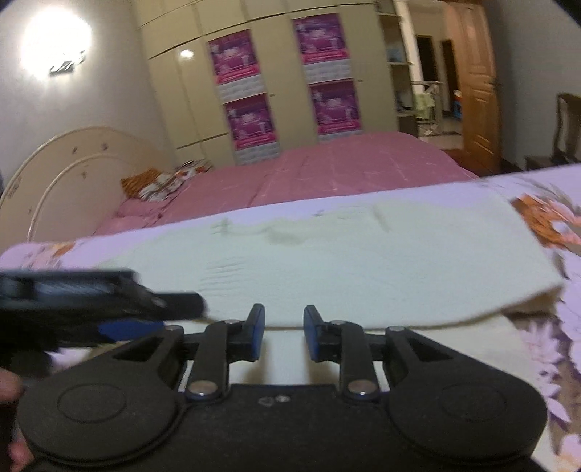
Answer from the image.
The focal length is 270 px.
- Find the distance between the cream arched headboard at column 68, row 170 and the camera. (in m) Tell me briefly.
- 1.11 m, roughly.
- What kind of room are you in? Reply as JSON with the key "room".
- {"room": "bedroom"}
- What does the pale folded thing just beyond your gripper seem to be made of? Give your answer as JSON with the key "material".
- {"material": "fabric"}
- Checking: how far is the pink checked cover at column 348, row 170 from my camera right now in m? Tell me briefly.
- Around 1.31 m.
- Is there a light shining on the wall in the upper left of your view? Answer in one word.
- Yes
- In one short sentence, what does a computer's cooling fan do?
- It moves air to carry heat away from the computer's parts.
